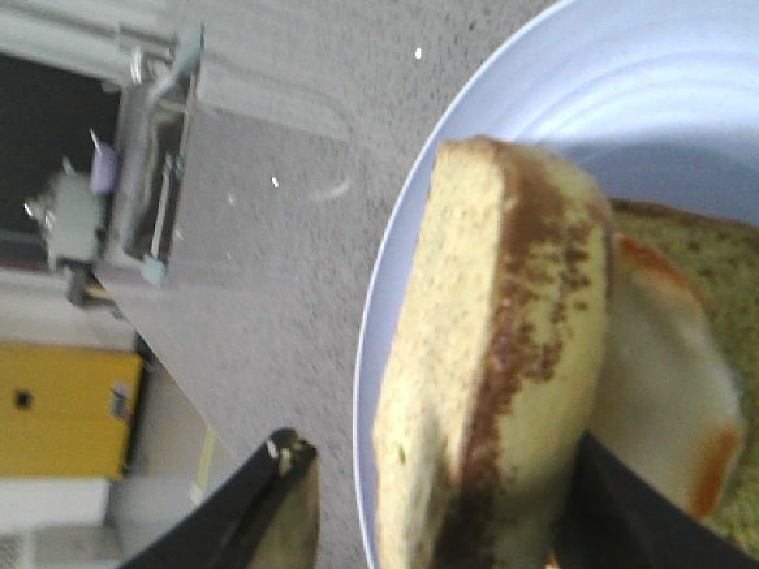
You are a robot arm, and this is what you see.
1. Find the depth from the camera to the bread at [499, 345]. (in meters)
0.094
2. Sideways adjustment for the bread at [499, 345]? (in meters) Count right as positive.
0.010
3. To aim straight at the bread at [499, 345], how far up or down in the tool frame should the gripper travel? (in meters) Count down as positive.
-0.031
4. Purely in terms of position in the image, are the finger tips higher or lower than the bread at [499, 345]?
lower
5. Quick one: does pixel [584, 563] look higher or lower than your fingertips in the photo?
lower
